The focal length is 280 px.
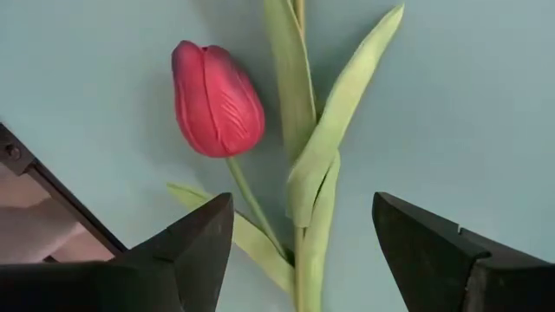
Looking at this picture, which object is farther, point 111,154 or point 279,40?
point 111,154

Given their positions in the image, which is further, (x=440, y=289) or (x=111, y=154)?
(x=111, y=154)

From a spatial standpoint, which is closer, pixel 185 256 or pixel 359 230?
pixel 185 256

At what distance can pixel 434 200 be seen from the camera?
0.131 m

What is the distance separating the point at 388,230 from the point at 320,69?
6.9 centimetres

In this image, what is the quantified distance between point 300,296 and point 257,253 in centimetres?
3.4

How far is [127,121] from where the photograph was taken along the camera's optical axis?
14.0cm

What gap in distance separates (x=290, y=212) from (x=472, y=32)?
0.100 m

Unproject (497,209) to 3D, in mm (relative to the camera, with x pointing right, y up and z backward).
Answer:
(98, -25, -128)

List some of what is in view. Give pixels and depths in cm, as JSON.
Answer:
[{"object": "dark tulip", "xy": [217, 99], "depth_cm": 9.9}]

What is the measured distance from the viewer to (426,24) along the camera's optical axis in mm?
107

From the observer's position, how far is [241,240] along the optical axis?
0.443 ft

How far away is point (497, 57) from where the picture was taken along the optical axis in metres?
0.107

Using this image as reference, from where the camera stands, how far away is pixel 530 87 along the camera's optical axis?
0.109 meters

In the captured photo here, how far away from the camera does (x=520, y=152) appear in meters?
0.118

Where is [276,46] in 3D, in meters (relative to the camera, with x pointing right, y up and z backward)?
(-0.003, 0.040, -0.103)

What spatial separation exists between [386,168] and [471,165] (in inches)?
1.41

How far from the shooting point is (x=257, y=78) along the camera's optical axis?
12.3cm
